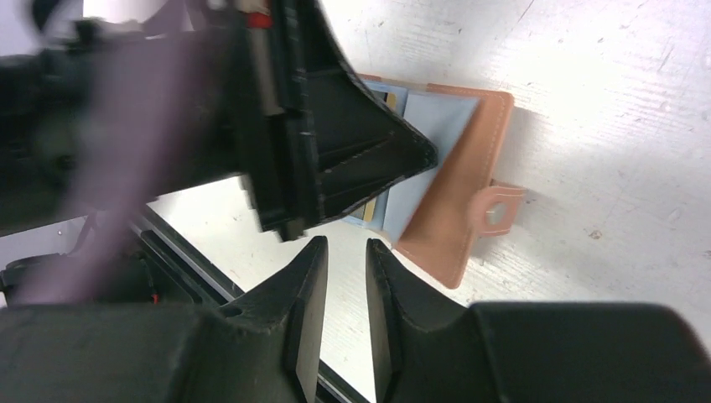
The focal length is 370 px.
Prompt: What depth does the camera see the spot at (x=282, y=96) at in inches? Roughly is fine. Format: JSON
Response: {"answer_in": 5}

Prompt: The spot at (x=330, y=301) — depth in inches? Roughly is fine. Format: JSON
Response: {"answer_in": 12}

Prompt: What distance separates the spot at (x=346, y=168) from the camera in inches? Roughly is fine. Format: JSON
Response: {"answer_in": 7}

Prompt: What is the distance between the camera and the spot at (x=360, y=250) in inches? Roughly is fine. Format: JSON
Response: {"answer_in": 11}

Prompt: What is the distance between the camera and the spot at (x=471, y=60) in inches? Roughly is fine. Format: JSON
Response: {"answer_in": 8}

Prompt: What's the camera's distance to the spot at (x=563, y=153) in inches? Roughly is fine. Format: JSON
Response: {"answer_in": 8}

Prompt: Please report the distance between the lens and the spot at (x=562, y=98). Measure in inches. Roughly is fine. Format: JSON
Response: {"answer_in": 7}

